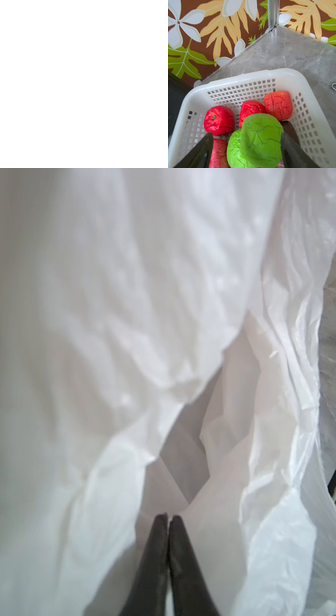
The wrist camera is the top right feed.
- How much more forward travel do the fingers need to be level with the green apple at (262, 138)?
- ~1.3 centimeters.
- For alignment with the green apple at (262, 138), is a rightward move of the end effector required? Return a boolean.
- True
